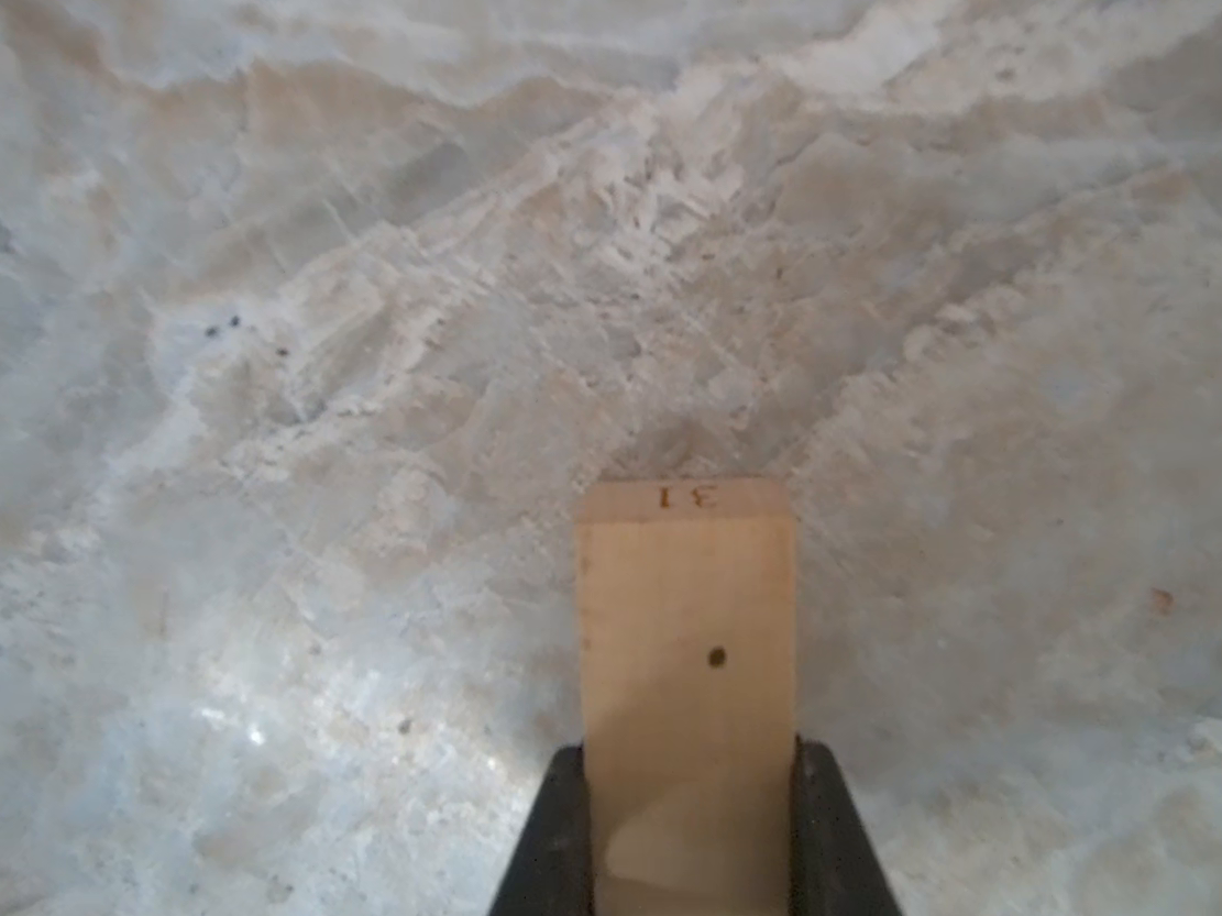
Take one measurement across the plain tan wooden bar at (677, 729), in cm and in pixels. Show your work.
Real span ≈ 2.4 cm
Opposite edges: (584, 729), (793, 729)
Span in pixels = 793 - 584 = 209 px
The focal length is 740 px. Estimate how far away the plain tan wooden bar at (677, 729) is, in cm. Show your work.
Distance from the camera = focal length · real span / span in pixels = 740 · 2.4 / 209 = 8.5 cm
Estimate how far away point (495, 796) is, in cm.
10.3
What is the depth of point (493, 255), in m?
0.092
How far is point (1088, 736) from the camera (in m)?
0.104
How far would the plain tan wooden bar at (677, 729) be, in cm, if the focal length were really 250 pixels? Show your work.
Distance from the camera = focal length · real span / span in pixels = 250 · 2.4 / 209 = 2.9 cm
